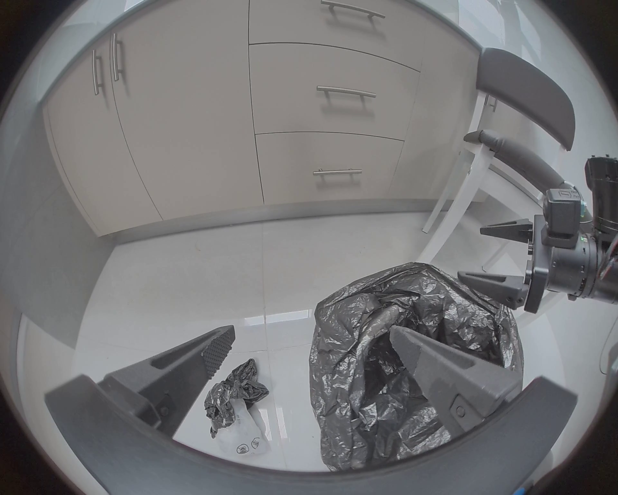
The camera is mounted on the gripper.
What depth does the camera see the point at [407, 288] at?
The camera's distance to the point at [407, 288] comes out to 17.0 cm.
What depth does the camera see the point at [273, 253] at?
The camera's distance to the point at [273, 253] comes out to 53.7 cm.
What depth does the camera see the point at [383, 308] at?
The camera's distance to the point at [383, 308] comes out to 15.6 cm.
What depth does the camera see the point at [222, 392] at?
The camera's distance to the point at [222, 392] comes out to 22.1 cm.
